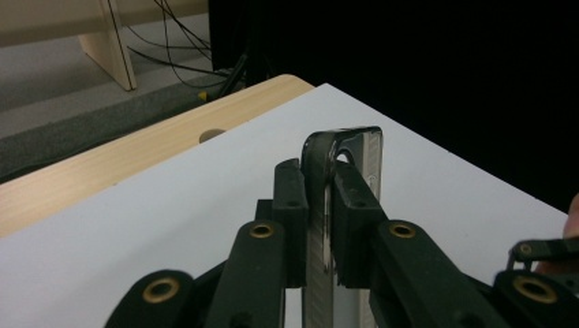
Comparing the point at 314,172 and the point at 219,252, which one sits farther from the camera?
the point at 219,252

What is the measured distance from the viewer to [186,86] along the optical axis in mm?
1708

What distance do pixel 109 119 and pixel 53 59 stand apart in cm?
72.2

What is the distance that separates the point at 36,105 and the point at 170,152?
1.49m

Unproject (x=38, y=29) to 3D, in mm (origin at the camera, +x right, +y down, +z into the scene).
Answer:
(-1033, -557, 1214)

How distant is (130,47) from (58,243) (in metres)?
2.00

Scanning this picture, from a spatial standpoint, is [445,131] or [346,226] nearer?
[346,226]

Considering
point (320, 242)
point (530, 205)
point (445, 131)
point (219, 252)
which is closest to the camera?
point (320, 242)

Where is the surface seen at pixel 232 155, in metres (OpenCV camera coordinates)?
(-0.076, -0.012, 0.399)

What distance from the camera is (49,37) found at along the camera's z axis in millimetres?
1255

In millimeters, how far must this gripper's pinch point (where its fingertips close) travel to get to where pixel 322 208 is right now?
19

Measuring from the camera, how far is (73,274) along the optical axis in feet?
0.86

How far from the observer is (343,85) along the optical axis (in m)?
1.20

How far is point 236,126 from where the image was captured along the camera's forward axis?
47.5 cm

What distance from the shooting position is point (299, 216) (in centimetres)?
7.9

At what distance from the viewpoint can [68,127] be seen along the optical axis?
4.443 ft

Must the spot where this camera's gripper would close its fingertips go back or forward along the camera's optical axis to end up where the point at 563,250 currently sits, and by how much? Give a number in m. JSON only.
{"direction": "forward", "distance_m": 0.046}

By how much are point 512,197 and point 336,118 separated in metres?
0.27

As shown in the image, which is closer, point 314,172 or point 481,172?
point 314,172

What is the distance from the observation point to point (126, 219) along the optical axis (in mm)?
309

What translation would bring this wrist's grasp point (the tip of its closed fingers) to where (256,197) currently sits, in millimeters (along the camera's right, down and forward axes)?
(-49, 32, 241)

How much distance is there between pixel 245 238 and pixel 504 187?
473 mm

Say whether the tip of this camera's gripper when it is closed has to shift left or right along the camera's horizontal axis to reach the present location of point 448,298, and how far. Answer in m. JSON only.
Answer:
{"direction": "right", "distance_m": 0.018}

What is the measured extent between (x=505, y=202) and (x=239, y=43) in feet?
4.43

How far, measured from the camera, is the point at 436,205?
0.38 m

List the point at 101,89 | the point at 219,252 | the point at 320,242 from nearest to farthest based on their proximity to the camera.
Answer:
1. the point at 320,242
2. the point at 219,252
3. the point at 101,89

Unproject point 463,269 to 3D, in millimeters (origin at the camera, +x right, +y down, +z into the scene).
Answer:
(190, 115, 320)
